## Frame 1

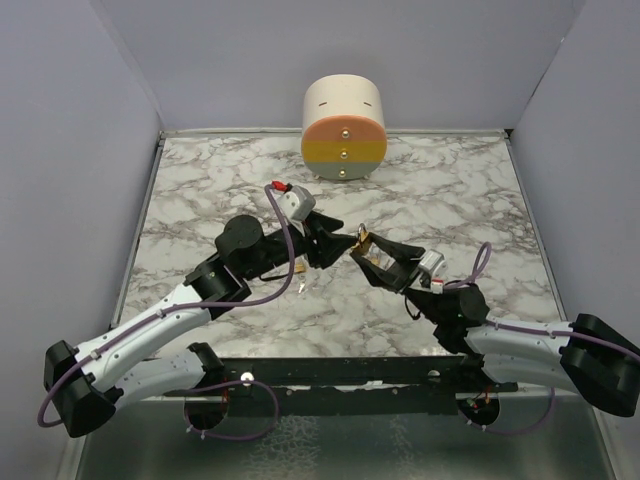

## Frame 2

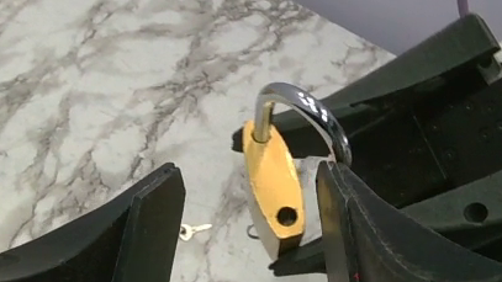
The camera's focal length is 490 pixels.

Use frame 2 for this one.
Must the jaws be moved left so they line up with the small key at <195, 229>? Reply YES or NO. YES.
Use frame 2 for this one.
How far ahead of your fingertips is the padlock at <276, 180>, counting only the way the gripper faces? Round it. 1 cm.
